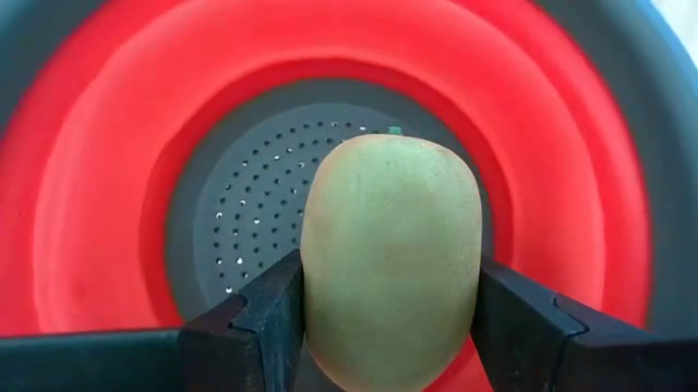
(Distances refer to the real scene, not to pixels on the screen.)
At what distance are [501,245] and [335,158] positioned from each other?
86mm

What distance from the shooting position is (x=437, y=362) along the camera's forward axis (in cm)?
8.5

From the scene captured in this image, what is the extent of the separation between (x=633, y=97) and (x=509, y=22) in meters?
0.043

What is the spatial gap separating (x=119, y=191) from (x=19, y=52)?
4.6cm

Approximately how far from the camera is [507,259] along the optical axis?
134 mm

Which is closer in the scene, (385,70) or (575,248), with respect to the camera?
(575,248)

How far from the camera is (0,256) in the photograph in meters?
0.089

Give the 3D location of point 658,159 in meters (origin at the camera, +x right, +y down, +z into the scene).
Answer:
(0.085, -0.011, 0.097)

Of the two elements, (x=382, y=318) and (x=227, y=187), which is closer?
(x=382, y=318)

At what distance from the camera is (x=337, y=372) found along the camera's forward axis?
0.085m

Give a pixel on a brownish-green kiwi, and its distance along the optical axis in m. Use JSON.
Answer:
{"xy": [389, 240], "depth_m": 0.080}

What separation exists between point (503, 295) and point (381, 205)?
3.4cm

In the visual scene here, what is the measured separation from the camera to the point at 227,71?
0.436ft

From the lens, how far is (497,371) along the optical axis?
8.4 centimetres

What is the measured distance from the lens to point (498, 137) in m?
0.134

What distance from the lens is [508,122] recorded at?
129mm

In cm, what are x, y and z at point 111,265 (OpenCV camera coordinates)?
(-7.7, 2.1, 11.3)

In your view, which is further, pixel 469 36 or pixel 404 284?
pixel 469 36
